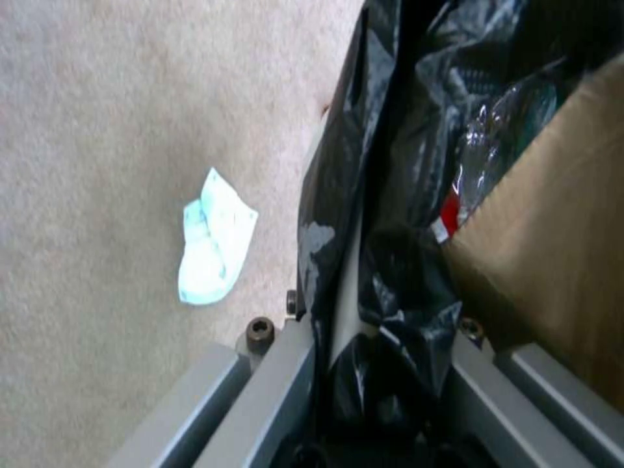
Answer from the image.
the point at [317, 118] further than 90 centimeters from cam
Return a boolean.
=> false
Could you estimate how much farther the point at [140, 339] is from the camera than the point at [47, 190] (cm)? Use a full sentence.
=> Relative to the point at [47, 190], the point at [140, 339] is further back by 6.2 centimeters.
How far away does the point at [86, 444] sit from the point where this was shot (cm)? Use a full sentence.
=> The camera depth at the point at [86, 444] is 31.3 centimeters.
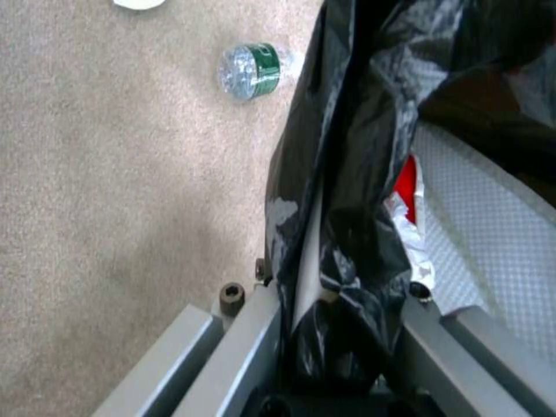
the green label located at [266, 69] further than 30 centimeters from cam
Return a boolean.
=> true
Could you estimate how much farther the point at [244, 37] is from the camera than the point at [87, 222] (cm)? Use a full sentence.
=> Relative to the point at [87, 222], the point at [244, 37] is further back by 15.3 centimeters.
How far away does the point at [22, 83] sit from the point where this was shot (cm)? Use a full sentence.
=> The camera depth at the point at [22, 83] is 27.4 centimeters.
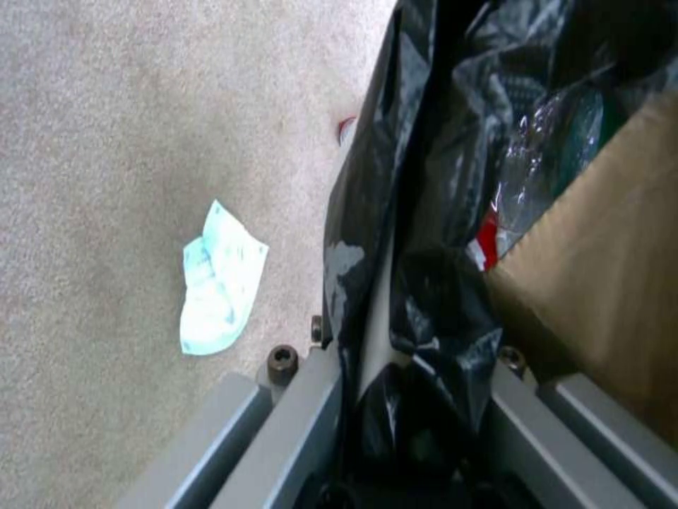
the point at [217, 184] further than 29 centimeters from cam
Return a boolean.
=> true
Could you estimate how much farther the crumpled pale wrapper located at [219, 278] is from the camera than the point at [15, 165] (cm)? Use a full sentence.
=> Relative to the point at [15, 165], the crumpled pale wrapper located at [219, 278] is further back by 12.4 centimeters.
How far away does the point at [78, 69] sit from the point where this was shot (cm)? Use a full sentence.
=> The camera depth at the point at [78, 69] is 30.4 centimeters.
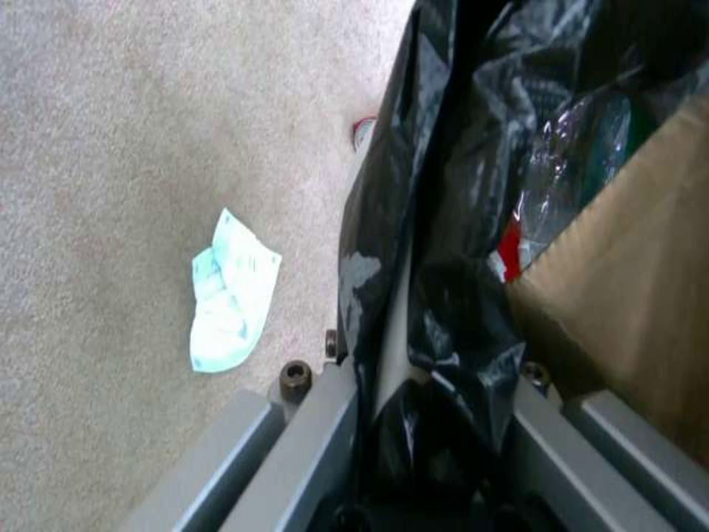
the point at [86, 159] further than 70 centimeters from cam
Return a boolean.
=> false
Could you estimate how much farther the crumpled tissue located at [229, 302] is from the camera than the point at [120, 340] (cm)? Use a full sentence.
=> Relative to the point at [120, 340], the crumpled tissue located at [229, 302] is further back by 7.1 centimeters.
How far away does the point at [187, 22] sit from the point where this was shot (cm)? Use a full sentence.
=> The camera depth at the point at [187, 22] is 37.5 centimeters.
